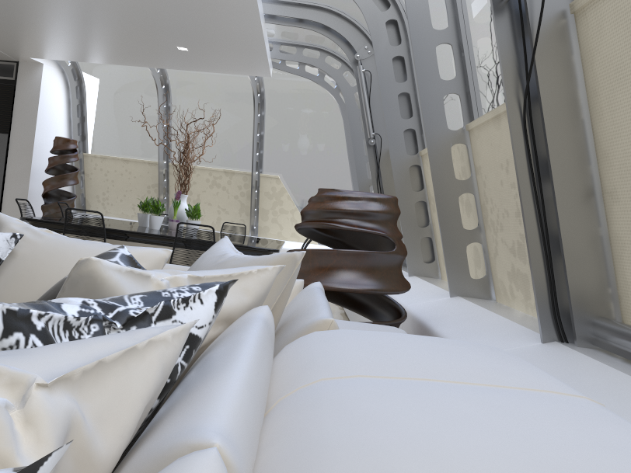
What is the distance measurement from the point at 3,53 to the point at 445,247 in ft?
27.2

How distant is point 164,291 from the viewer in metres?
1.10

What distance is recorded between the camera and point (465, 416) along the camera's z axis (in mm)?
786

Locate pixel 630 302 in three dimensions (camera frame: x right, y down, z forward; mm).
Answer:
(1068, 224, 2338)

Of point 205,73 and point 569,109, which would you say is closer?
point 569,109

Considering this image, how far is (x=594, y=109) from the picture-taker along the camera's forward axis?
7.75 feet

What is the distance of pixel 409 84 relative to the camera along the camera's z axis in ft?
18.3

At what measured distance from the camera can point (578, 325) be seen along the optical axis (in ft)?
8.06

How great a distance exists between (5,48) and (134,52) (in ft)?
7.14

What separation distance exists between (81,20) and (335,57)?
3019 millimetres

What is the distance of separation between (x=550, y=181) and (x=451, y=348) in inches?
57.4

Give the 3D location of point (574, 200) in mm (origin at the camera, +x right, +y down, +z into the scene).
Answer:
(918, -127, 2445)

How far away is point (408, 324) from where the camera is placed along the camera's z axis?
390cm

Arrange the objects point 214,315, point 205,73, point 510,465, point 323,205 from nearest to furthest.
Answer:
1. point 510,465
2. point 214,315
3. point 323,205
4. point 205,73

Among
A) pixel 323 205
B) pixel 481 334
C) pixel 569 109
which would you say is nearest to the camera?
pixel 569 109

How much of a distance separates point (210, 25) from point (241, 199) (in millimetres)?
4281

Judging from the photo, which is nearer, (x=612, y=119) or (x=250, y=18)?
(x=612, y=119)

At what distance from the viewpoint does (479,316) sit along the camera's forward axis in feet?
10.9

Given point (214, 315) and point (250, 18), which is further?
point (250, 18)

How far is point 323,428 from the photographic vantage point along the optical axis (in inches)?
29.3

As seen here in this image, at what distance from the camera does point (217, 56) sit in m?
8.30

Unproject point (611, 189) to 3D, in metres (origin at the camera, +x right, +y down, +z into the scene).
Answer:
(1.00, -0.16, 2.34)

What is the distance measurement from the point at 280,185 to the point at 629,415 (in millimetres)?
9221
